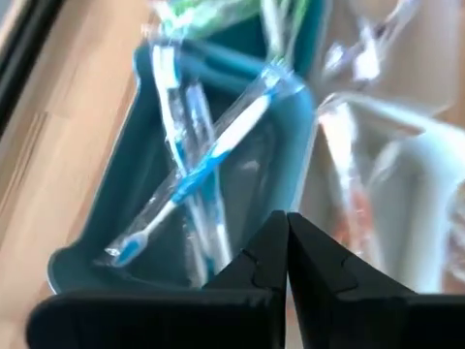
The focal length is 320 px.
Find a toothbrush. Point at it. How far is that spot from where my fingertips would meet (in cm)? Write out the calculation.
Where the fingertips would meet: at (286, 231), depth ≈ 11.0 cm
Toothbrush: at (134, 243), depth ≈ 23.1 cm
Forward = object depth - fingertip depth = 23.1 - 11.0 = 12.1 cm
Right of the fingertips ≈ -10.1 cm
Down from the fingertips ≈ 3.0 cm
Total distance = sqrt(forward^2 + right^2 + down^2) = sqrt(12.1^2 + (-10.1)^2 + 3.0^2) = 16.0 cm
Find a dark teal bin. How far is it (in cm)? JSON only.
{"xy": [265, 166], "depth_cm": 30.0}
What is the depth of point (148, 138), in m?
0.28
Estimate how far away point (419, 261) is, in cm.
27.6
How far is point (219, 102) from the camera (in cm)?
29.8
